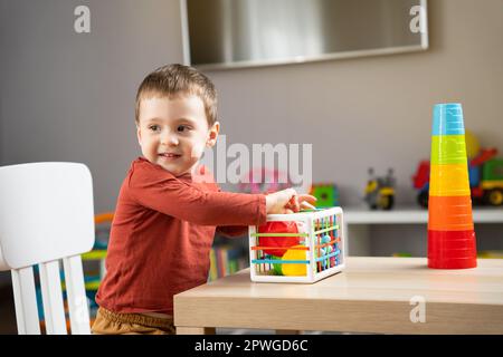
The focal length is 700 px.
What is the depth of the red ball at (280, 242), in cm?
100.4
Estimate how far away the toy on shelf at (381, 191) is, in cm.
282.0
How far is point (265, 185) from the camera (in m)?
2.957
